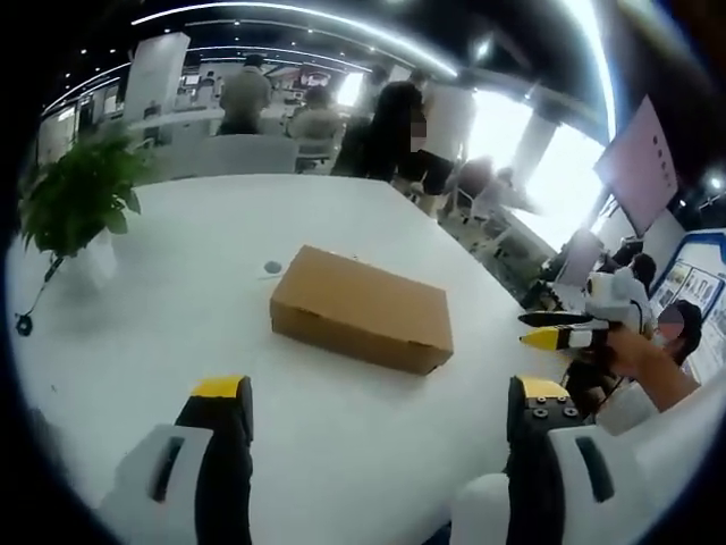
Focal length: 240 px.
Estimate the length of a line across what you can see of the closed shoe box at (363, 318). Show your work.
Actual size ~ 16.9 cm
Endpoints: (351, 356), (380, 269)
Apparent size = sqrt((380 - 351)**2 + (356 - 269)**2) = 92 px
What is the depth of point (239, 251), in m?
0.500
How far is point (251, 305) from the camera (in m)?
0.408
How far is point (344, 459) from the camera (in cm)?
26.6
